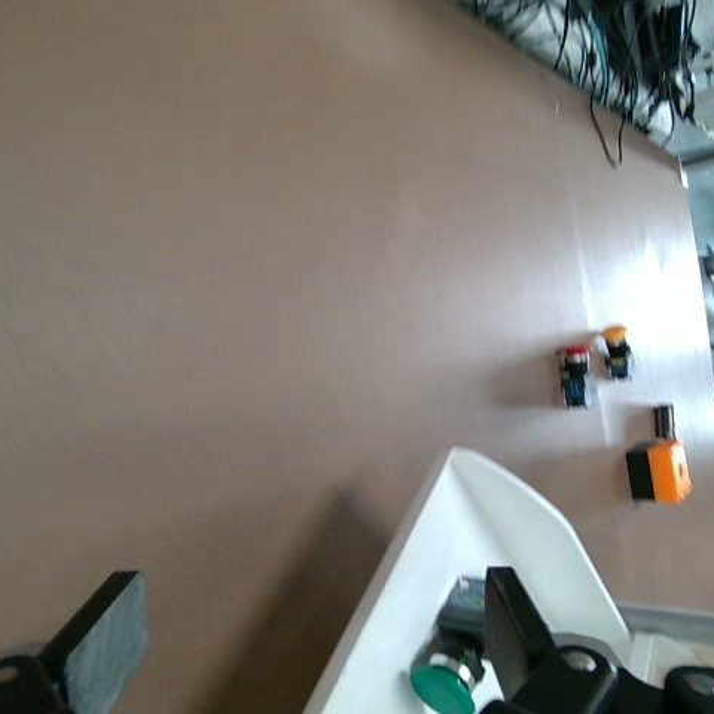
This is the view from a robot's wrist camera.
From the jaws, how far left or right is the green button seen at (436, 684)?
5.4 centimetres right
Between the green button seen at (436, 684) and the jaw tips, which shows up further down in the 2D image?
the green button seen at (436, 684)
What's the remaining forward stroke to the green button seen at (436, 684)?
13.3 centimetres
